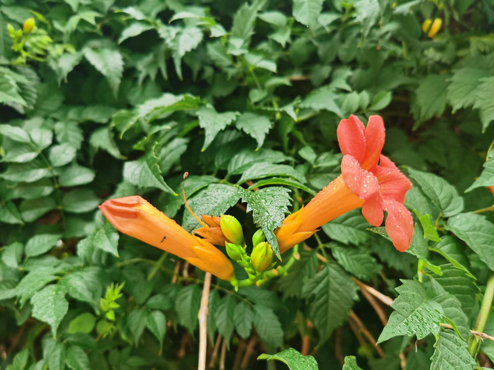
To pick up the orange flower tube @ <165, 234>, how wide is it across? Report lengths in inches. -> 0.6 in
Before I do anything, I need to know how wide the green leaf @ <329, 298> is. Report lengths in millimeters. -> 30 mm
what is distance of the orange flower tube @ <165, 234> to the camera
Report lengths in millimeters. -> 187 mm
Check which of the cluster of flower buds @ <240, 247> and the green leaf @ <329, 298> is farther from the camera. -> The green leaf
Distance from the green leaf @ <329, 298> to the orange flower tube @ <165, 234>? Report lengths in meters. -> 0.098 m
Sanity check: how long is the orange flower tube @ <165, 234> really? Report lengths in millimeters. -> 70 mm
